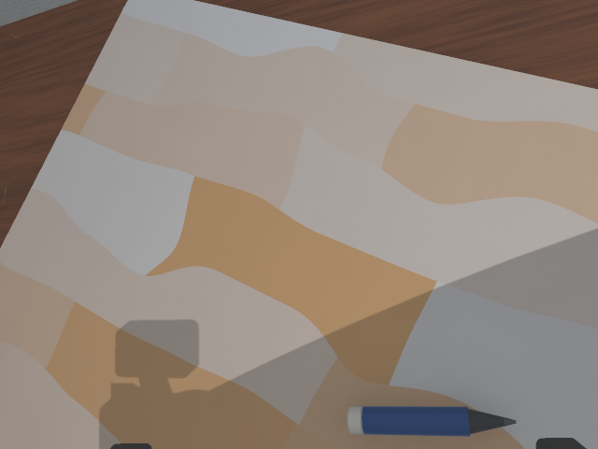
Along the viewing direction, how far away is the spot at pixel (401, 78)? Answer in a sentence. Relative to the camera, the spot at pixel (401, 78) sits at a depth of 35.5 cm.
Depth of the spot at pixel (316, 57) from the viewer? Answer in a sentence. From the viewpoint of this photo, the spot at pixel (316, 57) is 38.2 cm away.
Quick one: how much further out is the spot at pixel (439, 142) than the marker at (421, 421)? Answer in a sentence. Along the depth axis, the spot at pixel (439, 142) lies beyond the marker at (421, 421) by 5.2 cm.
